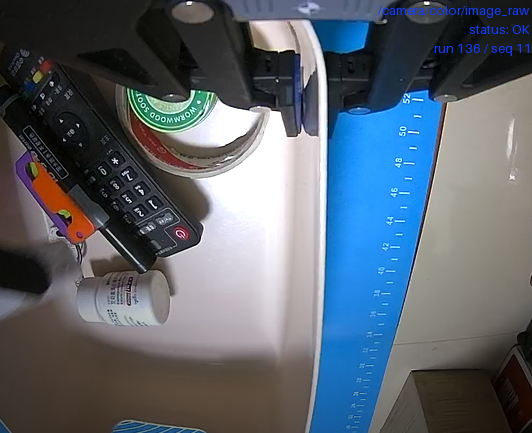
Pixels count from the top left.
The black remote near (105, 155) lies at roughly 21 cm from the camera.
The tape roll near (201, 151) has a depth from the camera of 23 cm.
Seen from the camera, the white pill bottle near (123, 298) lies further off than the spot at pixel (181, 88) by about 16 cm.
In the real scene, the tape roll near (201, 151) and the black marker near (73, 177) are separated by 8 cm, point to point.
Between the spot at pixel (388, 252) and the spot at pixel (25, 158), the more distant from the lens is the spot at pixel (388, 252).
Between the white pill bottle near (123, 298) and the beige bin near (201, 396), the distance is 11 cm.
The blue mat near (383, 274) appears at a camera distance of 27 cm.
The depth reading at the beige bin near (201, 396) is 29 cm.
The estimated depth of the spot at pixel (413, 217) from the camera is 25 cm.
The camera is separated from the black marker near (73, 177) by 21 cm.
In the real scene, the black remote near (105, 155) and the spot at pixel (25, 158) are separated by 6 cm, point to point.
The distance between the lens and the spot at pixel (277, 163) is 23 cm.
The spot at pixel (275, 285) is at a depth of 27 cm.
